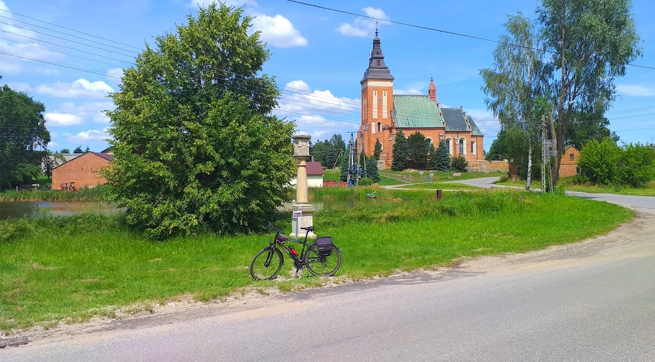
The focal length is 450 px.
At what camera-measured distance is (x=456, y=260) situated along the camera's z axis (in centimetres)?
1087

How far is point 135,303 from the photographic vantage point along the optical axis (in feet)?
22.2

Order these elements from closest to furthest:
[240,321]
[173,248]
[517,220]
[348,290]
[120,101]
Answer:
[240,321]
[348,290]
[173,248]
[517,220]
[120,101]

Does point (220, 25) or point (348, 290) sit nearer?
point (348, 290)

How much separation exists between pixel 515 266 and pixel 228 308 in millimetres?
6528

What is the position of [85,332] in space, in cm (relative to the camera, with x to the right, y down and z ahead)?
(-298, 186, 554)

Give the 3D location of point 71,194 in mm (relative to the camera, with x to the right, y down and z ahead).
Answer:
(-27587, 1409, 48406)

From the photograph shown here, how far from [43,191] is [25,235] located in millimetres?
43733

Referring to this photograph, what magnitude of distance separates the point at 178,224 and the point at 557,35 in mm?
30329

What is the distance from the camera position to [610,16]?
3050 centimetres

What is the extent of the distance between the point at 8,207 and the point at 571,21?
148ft

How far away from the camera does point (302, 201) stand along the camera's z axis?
14.2m

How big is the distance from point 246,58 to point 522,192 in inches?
807

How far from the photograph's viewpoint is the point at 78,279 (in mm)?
8719

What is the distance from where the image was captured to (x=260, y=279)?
8.41 meters

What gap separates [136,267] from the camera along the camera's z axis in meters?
9.92

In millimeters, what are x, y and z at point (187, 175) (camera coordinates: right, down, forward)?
(-4642, -173, 14867)

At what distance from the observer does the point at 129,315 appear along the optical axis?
6.27m

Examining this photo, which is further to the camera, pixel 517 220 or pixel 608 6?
pixel 608 6

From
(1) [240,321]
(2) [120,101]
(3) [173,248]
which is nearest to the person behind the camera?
(1) [240,321]

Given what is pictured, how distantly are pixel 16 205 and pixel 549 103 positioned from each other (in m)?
44.1

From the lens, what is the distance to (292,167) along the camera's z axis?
64.6 feet

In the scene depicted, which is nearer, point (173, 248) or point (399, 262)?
point (399, 262)
